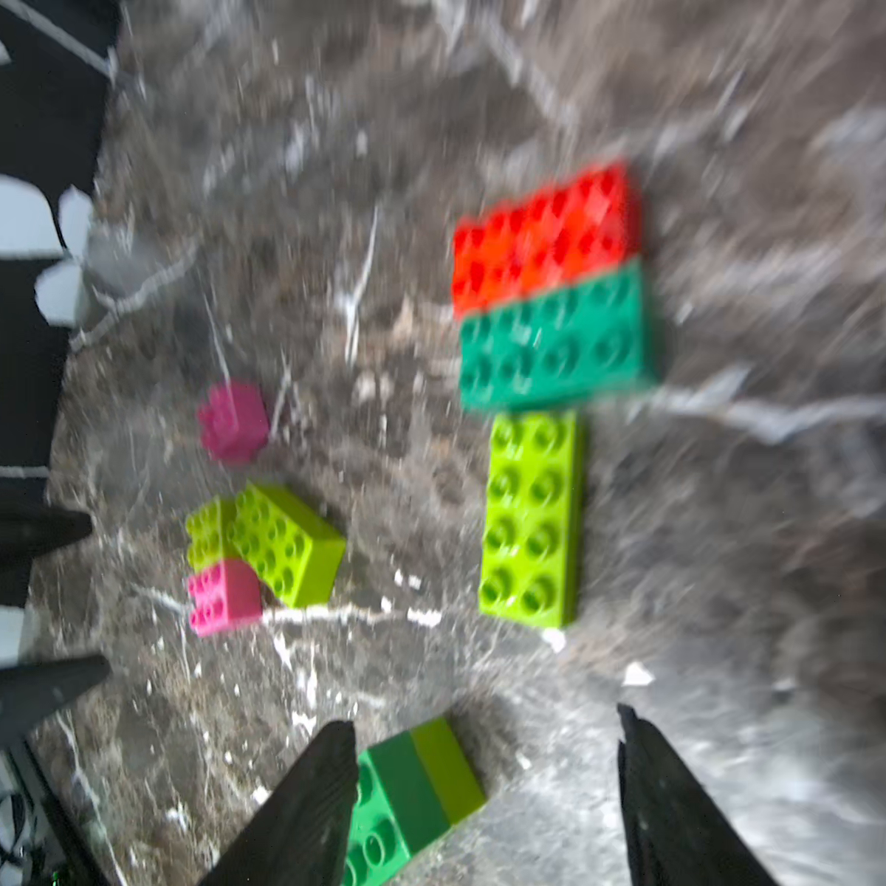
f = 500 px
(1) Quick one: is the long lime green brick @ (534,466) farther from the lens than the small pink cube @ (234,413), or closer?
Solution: Closer.
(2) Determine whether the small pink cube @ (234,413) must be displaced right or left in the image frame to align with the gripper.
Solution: Right.
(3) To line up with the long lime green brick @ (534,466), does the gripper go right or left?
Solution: Right.
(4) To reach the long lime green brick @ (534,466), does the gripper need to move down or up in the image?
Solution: Up.
